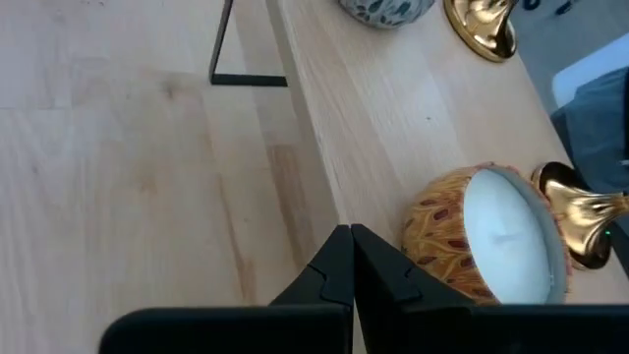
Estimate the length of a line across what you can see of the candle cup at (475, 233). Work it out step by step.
Actual span ≈ 6.0 cm
Edge pixels: (402, 235), (560, 232)
Span in pixels = √((560 - 402)² + (235 - 232)²) = 158 px
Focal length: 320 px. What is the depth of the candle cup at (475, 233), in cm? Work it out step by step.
Distance from the camera = focal length × actual span / span in pixels = 320 × 6.0 / 158 = 12.2 cm
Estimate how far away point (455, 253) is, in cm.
10.5
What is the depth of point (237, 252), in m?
0.25
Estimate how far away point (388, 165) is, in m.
0.14
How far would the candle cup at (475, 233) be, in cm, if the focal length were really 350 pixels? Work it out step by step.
Distance from the camera = focal length × actual span / span in pixels = 350 × 6.0 / 158 = 13.3 cm
